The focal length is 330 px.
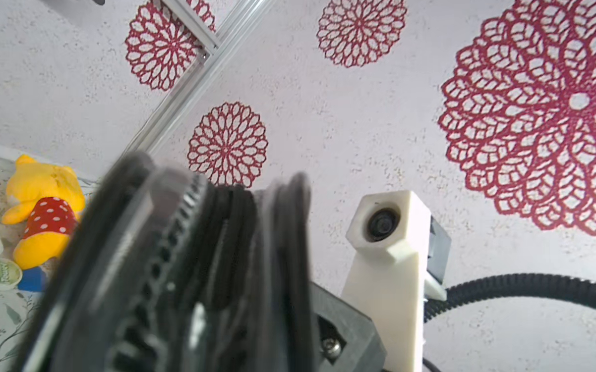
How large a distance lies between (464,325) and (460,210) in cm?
18.2

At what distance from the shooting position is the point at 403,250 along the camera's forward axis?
0.15 meters

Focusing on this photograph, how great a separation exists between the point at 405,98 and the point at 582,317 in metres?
0.43

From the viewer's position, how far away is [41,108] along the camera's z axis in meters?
0.60

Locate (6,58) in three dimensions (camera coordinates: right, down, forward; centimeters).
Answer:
(-46.8, -19.1, 52.1)

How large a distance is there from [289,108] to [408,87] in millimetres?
236

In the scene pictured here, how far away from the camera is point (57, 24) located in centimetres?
54.3

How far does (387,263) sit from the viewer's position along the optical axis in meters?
0.16

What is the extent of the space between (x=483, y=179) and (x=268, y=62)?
480 millimetres

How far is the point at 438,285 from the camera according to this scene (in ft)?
0.51

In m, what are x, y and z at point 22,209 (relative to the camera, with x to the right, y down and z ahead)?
(-0.422, 0.034, 0.476)

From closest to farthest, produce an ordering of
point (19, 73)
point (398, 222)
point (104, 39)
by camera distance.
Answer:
point (398, 222) < point (19, 73) < point (104, 39)

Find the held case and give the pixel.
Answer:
[180, 342]

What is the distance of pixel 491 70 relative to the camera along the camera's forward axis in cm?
62.2

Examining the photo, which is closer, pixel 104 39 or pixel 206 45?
pixel 104 39

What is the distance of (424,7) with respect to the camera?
67.7cm

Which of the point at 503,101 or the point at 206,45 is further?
the point at 206,45

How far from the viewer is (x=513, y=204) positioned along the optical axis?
574 millimetres
